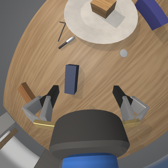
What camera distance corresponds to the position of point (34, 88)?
0.941 ft

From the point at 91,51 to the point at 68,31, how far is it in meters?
0.09

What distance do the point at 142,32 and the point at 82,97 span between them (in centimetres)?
26.3

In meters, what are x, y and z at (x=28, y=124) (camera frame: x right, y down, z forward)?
(-0.311, 0.227, 0.376)

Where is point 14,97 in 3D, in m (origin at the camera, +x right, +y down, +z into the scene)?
(-0.354, 0.068, 0.335)

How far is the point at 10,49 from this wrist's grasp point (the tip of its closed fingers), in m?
2.02

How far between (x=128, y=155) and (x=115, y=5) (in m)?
2.77

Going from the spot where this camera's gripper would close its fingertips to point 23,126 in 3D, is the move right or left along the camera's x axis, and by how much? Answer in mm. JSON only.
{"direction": "left", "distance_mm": 393}

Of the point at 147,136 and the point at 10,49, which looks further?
the point at 10,49

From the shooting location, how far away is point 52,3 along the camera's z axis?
0.18 m

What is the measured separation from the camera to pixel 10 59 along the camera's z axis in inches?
51.00

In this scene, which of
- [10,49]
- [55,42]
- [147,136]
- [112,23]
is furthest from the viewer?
[10,49]

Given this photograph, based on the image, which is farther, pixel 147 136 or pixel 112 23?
pixel 147 136

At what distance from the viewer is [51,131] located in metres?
0.34

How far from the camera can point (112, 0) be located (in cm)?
12.2

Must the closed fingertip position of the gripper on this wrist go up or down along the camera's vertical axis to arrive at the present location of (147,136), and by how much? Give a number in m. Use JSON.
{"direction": "down", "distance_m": 0.224}

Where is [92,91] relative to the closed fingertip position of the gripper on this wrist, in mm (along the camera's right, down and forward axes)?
(20, 12, 93)

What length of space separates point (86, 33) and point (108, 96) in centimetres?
18.4

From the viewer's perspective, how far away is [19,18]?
1010mm

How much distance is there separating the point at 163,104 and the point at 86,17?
382 millimetres

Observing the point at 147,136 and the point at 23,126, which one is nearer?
the point at 147,136

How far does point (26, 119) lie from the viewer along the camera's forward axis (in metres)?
0.36

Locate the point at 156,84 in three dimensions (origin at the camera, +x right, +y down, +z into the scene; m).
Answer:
(0.224, 0.003, 0.203)

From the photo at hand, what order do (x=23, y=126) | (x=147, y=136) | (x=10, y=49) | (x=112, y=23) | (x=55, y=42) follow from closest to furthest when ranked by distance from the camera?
(x=112, y=23), (x=55, y=42), (x=147, y=136), (x=23, y=126), (x=10, y=49)

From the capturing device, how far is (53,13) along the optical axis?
195mm

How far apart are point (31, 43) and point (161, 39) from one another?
420 millimetres

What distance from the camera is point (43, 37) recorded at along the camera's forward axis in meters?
0.23
